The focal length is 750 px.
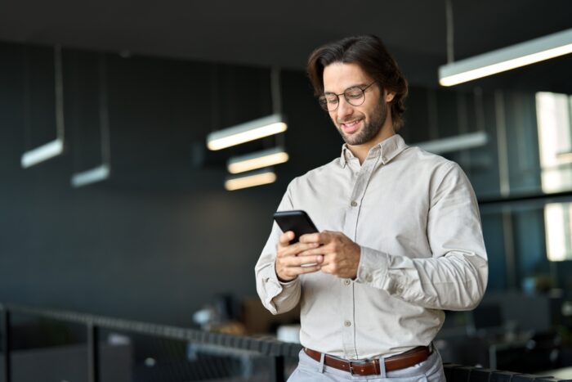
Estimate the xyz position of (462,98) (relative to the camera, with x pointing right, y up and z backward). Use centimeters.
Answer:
(275, 143, -1165)

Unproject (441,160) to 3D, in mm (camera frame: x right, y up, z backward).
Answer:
(270, 52, -1299)

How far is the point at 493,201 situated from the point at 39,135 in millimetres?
5389

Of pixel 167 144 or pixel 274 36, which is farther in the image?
pixel 167 144

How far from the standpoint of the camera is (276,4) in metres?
4.97

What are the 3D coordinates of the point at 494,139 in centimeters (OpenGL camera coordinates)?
(301, 74, -1083)

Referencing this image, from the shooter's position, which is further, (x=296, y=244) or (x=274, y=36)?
(x=274, y=36)

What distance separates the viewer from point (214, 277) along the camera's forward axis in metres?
10.2

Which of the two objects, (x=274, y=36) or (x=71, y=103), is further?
(x=71, y=103)

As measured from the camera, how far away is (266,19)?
529 cm

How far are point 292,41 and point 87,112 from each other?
407 centimetres

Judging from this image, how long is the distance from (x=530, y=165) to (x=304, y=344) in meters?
9.12

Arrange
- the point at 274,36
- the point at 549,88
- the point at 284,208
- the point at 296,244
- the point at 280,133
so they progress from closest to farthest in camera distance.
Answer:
the point at 296,244 < the point at 284,208 < the point at 274,36 < the point at 549,88 < the point at 280,133

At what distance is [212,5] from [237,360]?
4.55 meters

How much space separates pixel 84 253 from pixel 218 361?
236cm

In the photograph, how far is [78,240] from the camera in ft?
29.7

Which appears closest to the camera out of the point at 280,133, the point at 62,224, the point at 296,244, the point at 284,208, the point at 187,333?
the point at 296,244

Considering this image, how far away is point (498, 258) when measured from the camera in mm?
11789

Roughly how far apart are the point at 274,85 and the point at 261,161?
2827 millimetres

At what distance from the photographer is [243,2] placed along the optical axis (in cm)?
495

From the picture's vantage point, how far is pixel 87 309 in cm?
898

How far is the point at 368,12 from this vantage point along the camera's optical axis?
5.13 m

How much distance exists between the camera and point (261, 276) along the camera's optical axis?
1.37 m
